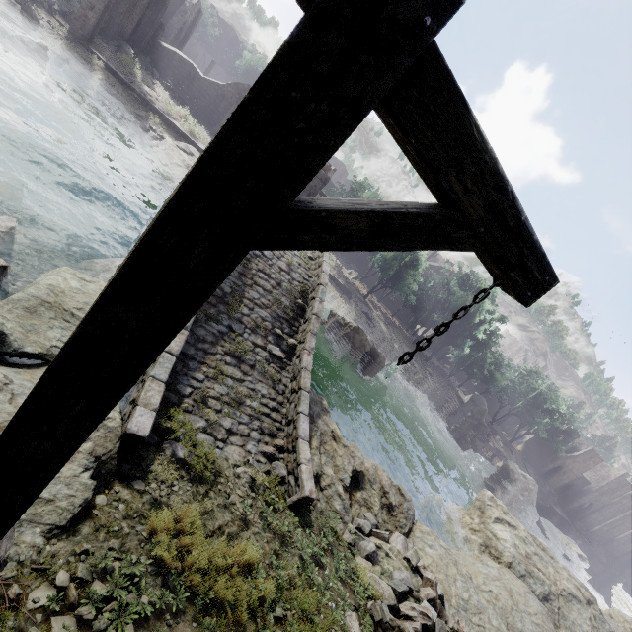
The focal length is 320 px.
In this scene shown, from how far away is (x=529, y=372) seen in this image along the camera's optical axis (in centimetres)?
4972

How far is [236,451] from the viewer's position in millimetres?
6938

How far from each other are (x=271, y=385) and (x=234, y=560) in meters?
4.58

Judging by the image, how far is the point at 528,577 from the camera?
13195 millimetres

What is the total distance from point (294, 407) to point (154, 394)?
394 cm

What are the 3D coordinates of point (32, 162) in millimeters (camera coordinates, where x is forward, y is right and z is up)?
(11406, -10248, 5543)

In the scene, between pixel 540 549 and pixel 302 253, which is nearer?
pixel 302 253

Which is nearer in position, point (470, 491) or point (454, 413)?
point (470, 491)

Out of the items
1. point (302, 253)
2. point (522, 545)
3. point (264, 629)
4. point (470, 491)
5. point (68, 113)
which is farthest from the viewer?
point (470, 491)

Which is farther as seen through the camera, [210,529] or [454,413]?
[454,413]

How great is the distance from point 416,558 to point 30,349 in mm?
9769

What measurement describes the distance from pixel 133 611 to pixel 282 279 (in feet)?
29.8

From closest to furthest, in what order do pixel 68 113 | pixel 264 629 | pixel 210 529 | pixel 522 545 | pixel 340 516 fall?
pixel 264 629, pixel 210 529, pixel 340 516, pixel 522 545, pixel 68 113

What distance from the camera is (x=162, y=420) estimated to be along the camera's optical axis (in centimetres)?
589

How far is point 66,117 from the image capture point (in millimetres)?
15812

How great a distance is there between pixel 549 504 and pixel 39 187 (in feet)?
245

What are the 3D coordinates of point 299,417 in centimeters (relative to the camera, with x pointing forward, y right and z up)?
(816, -42, -261)

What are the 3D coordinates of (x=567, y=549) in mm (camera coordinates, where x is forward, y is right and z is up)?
(38500, 30620, -28454)

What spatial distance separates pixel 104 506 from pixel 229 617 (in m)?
2.16

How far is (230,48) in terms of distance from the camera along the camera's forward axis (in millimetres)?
61562

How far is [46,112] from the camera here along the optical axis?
14.7m

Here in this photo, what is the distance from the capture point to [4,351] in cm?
472

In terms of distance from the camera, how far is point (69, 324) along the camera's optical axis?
5879 millimetres
